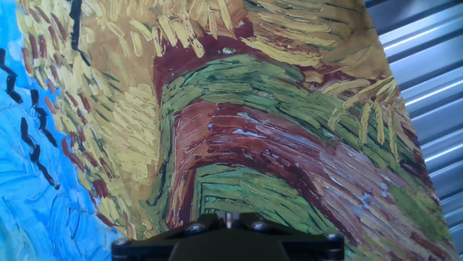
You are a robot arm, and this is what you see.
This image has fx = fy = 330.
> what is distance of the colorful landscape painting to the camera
16 in
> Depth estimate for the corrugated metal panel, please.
17 in
